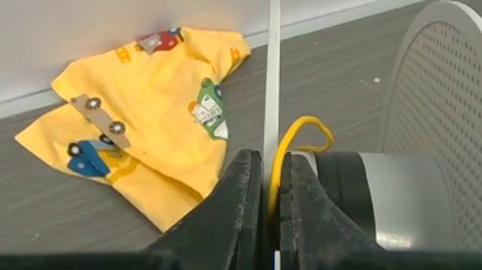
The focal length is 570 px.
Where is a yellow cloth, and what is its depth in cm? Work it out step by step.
Location: (147, 91)
Edge pixels: (77, 60), (225, 146)
Size in the image = sqrt((225 - 77)**2 + (146 - 60)**2) = 171 px
Physical size ~ 20.7 cm
Depth = focal length * physical size / size in the image = 570 * 20.7 / 171 = 69.0 cm
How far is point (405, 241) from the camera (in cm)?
18.0
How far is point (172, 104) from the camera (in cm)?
65.3
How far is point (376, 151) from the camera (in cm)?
67.0
